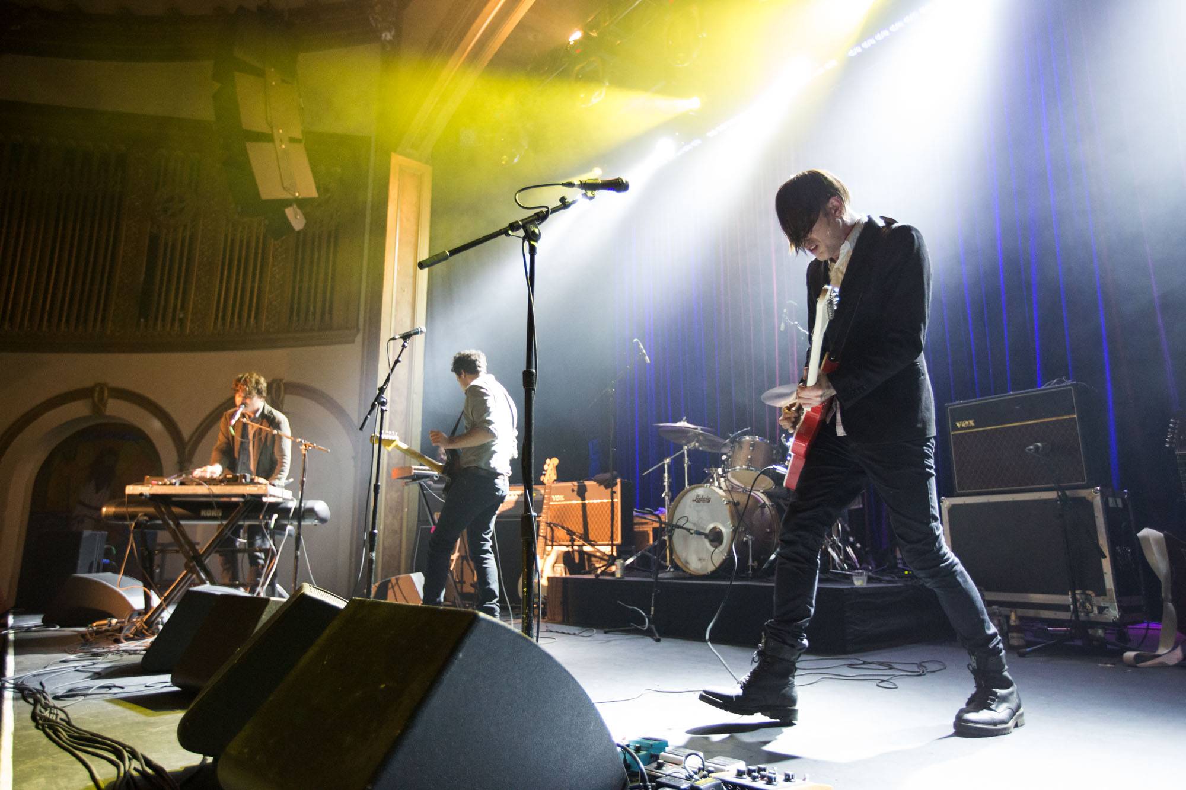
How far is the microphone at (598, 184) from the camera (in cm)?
267.4
